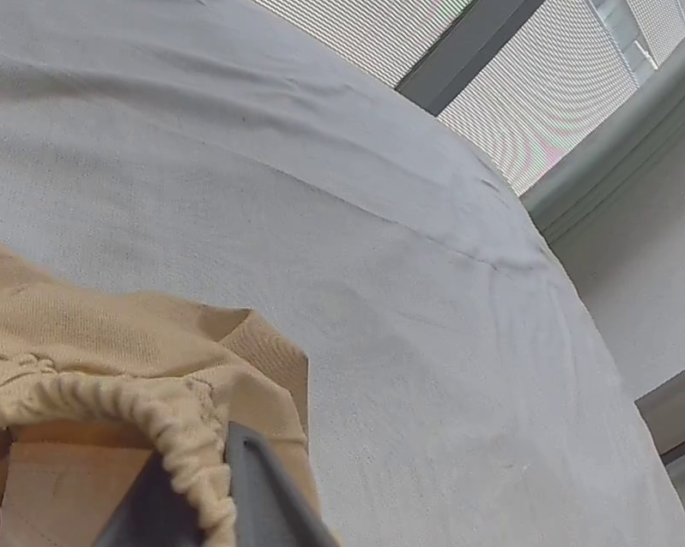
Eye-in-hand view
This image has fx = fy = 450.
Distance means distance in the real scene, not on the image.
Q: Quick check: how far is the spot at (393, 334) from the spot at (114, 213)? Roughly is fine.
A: 27 cm
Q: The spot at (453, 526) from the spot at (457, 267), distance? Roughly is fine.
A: 38 cm
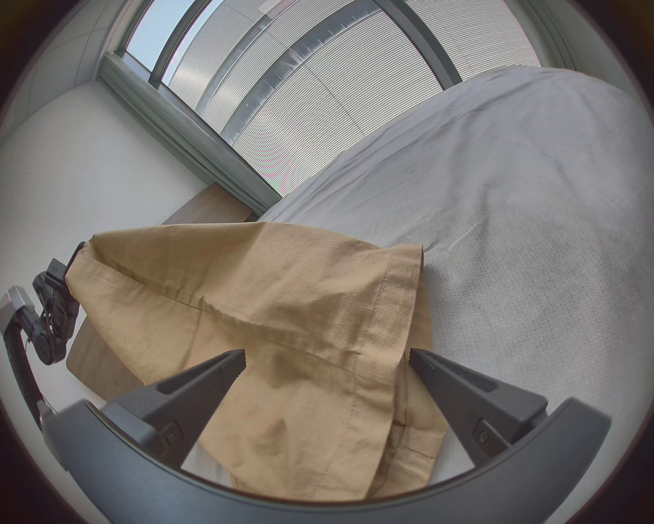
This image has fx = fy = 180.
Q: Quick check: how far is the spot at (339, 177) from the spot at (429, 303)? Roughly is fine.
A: 49 cm
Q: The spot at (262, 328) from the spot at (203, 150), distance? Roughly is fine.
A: 144 cm
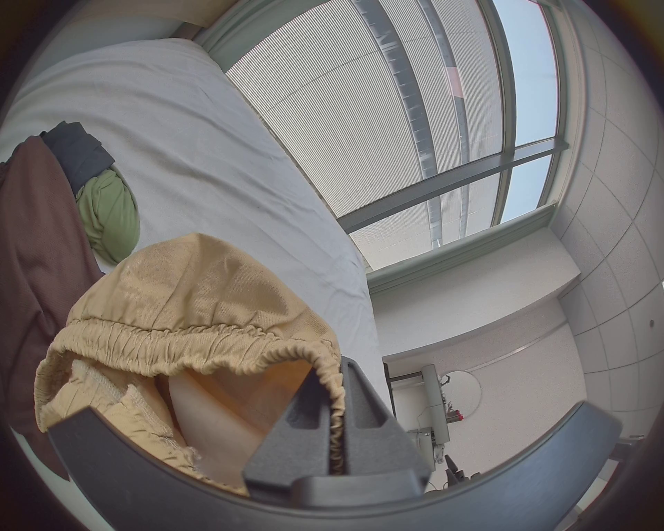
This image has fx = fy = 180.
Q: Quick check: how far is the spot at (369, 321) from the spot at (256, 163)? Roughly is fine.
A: 111 cm
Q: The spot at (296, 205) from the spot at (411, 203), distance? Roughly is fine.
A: 98 cm
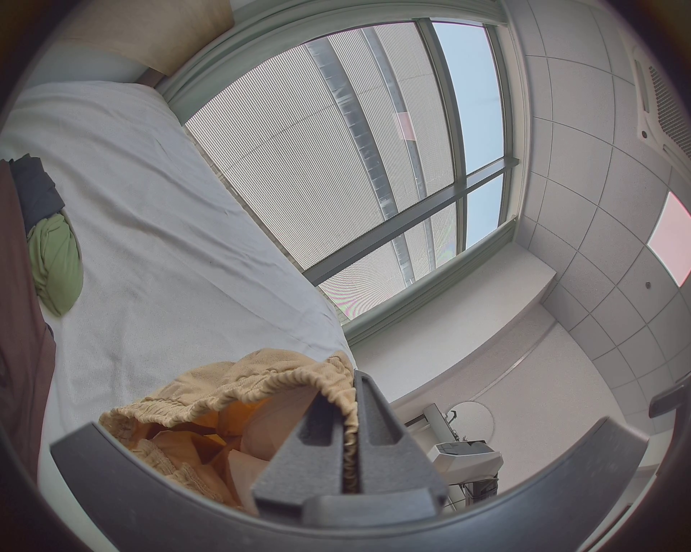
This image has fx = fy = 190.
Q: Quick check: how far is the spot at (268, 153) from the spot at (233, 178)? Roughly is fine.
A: 25 cm
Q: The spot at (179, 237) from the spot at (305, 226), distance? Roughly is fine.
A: 99 cm
